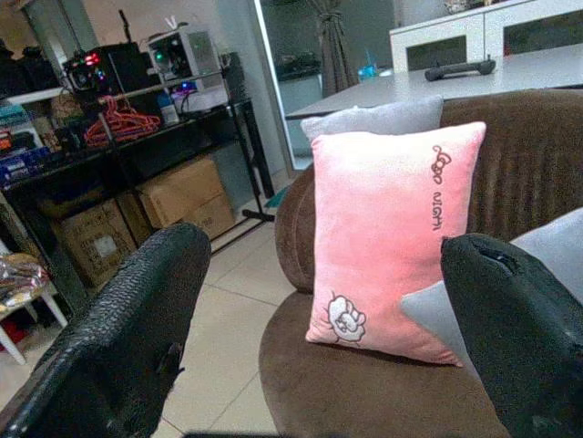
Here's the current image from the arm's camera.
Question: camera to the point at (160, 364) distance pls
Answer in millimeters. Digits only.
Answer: 71

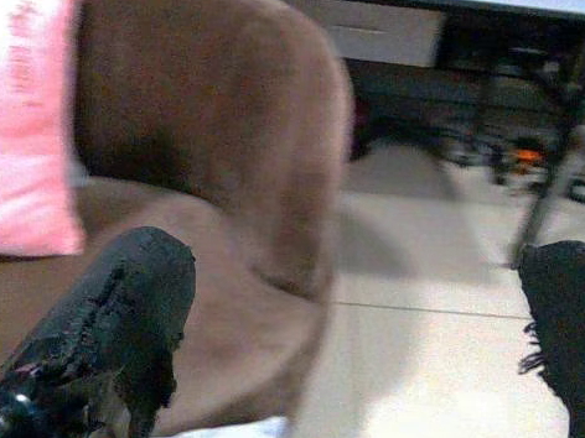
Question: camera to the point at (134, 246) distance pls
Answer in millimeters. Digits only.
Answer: 84

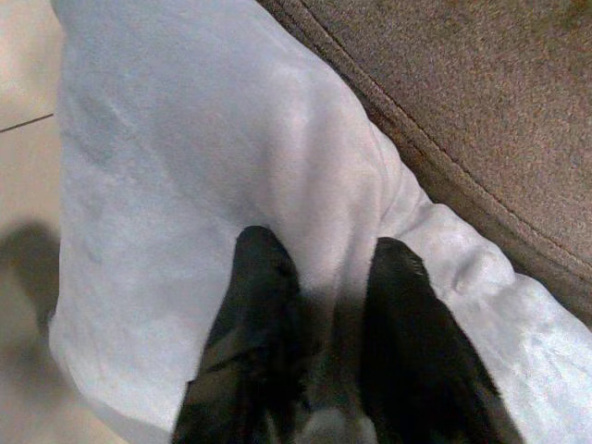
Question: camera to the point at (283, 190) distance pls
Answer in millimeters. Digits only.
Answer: 82

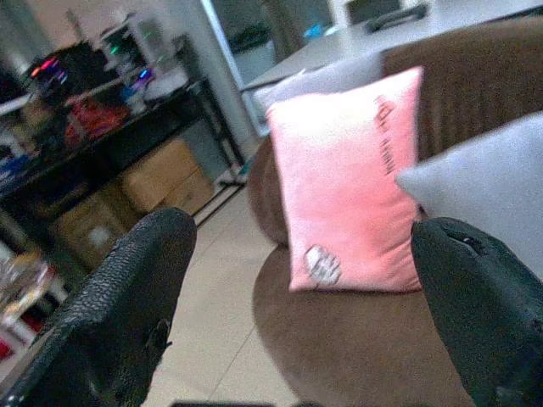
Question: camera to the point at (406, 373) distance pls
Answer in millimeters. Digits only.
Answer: 525

